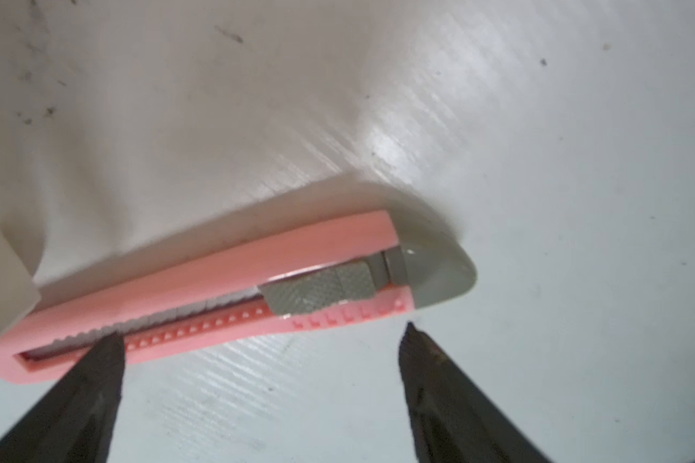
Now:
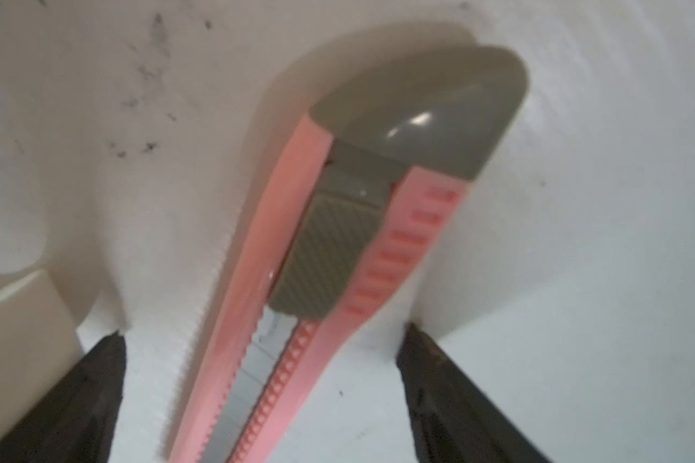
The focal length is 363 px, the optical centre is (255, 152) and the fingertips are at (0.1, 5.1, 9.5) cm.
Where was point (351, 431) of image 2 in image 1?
[276, 343]
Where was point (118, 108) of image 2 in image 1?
[16, 81]
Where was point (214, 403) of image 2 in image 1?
[144, 312]
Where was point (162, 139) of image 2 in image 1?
[58, 103]
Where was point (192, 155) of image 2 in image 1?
[86, 113]
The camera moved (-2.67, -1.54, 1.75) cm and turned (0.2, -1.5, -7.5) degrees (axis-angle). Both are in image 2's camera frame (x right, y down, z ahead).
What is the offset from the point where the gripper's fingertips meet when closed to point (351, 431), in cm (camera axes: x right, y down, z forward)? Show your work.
Match in image 1: (276, 343)
Lens distortion: small
Corrected for the turn = (276, 343) rotated by (-0.2, 1.5, 7.5) degrees = (260, 347)
Disparity in x = 260 − 351 = -91 px
Pixels from centre = 260 − 255 = 5 px
Depth = (focal length × move right − pixels from centre × move ahead) ÷ disparity = (363 × (-2.67) − 5 × 1.75) ÷ (-91) = (-969.21 − 8.75) ÷ (-91) = -977.96 ÷ (-91) = 10.7 cm
Right of the camera ≈ 2.8 cm
Down from the camera ≈ 7.7 cm
Offset = (right, down, depth) − fingertips = (2.8, 7.7, 10.7) − (0.1, 5.1, 9.5) = (2.7, 2.6, 1.2) cm
Between the fingers? no
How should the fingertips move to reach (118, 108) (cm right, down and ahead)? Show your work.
Match in image 1: (16, 81)
Lens distortion: small
Corrected for the turn = (16, 81) rotated by (-0.2, 1.5, 7.5) degrees = (41, 54)
Disparity in x = 41 − 118 = -77 px
Pixels from centre = 41 − 255 = -214 px
Depth = (focal length × move right − pixels from centre × move ahead) ÷ disparity = (363 × (-2.67) − (-214) × 1.75) ÷ (-77) = (-969.21 − (-374.5)) ÷ (-77) = -594.71 ÷ (-77) = 7.7 cm
Right of the camera = (x − centre x) × depth ÷ focal length = (118 − 255) × 7.7 ÷ 363 = -2.9 cm
Down from the camera = (y − centre y) × depth ÷ focal length = (108 − 152) × 7.7 ÷ 363 = -0.9 cm
Offset = (right, down, depth) − fingertips = (-2.9, -0.9, 7.7) − (0.1, 5.1, 9.5) = (-3.0, -6.0, -1.8) cm
Between the fingers? no
